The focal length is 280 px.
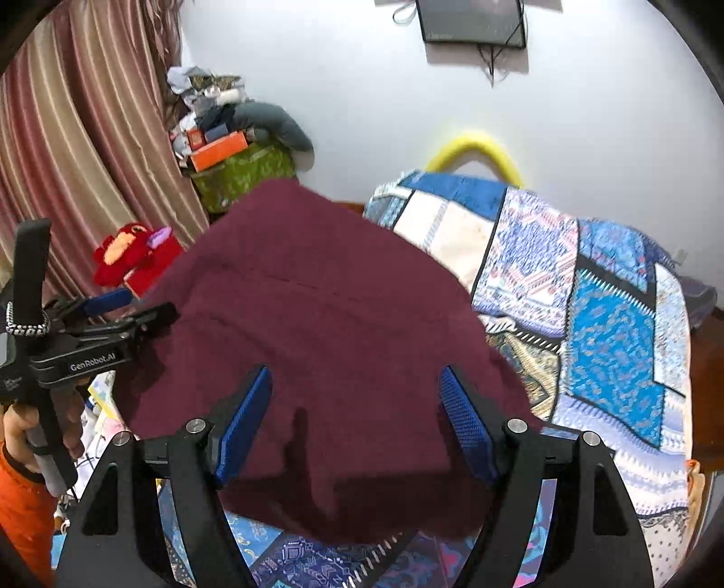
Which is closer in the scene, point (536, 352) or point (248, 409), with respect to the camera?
point (248, 409)

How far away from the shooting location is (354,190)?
1.43m

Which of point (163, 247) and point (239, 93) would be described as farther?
point (239, 93)

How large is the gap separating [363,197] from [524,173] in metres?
0.84

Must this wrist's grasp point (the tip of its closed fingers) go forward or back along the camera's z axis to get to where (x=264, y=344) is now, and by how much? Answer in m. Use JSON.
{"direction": "forward", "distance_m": 0.024}

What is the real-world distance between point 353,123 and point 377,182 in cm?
33.5

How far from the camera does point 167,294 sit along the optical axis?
0.18 metres

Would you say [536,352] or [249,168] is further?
[249,168]

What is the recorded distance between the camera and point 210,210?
143.0cm

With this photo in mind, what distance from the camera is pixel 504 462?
0.189ft

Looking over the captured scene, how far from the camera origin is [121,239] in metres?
0.75

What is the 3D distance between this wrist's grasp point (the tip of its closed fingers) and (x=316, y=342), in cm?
3.5

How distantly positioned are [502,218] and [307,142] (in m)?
1.22

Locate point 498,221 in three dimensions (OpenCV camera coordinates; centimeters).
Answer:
(23.9, -13.0, 40.0)

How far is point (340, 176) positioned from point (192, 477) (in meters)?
1.53

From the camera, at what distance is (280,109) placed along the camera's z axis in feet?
3.60

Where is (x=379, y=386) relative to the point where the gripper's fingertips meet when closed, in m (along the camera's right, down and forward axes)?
(0.012, 0.007, 0.007)

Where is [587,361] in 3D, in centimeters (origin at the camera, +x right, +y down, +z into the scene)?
(28.8, 7.5, 24.6)

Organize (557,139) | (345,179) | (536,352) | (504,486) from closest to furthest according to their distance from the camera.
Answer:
(504,486), (536,352), (557,139), (345,179)

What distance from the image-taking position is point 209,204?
138.4 centimetres

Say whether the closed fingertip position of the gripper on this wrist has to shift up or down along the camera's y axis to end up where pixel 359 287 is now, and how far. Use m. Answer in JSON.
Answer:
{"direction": "up", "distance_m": 0.044}

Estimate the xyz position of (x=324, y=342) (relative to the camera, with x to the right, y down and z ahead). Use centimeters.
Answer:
(-1.6, 2.3, 15.3)

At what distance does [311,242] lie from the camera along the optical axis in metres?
0.19

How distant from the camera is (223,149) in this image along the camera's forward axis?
1.04 m

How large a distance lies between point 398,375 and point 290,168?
5.091 ft

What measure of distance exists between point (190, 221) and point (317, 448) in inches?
66.44

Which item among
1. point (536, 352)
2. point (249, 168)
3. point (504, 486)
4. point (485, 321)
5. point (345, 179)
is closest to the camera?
point (504, 486)
